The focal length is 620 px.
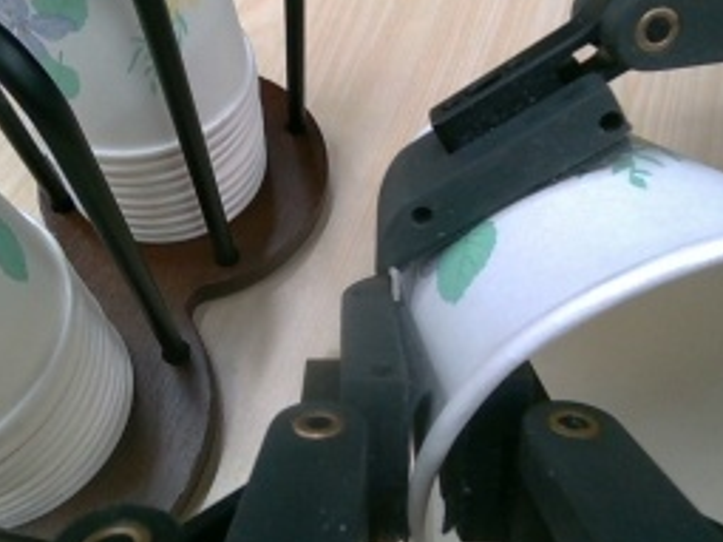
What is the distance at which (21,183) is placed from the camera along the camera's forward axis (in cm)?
23.8

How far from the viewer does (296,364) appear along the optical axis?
8.11 inches

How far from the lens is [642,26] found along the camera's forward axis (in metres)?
0.08

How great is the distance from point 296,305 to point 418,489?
150 millimetres

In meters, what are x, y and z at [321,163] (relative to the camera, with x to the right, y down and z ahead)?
(-0.015, -0.041, 0.237)

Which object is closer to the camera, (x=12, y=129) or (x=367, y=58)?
(x=12, y=129)

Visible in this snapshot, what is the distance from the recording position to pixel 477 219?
0.297 ft

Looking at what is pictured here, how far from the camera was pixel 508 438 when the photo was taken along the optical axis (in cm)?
7.5

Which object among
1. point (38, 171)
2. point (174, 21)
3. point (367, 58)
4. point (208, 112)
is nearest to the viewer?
point (174, 21)

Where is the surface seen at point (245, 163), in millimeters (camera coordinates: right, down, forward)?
(-39, -36, 209)

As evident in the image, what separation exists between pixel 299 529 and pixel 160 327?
0.429 ft

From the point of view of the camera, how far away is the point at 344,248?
230mm

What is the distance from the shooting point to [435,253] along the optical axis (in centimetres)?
8.7

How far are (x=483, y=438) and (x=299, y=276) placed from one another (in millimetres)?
154

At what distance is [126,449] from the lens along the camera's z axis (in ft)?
0.58

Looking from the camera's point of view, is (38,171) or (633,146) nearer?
(633,146)

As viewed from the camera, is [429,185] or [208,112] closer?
[429,185]

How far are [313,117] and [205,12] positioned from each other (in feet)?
0.34

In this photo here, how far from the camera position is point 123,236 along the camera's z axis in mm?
135

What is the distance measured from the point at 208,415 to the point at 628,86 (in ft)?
0.75

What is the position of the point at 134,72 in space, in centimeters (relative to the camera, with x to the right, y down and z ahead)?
(-5.7, -5.0, 15.6)

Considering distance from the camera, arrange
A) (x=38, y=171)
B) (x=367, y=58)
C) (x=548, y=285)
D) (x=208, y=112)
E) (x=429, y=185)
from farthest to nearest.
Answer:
(x=367, y=58) > (x=38, y=171) > (x=208, y=112) > (x=429, y=185) > (x=548, y=285)

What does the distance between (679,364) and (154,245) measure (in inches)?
6.54
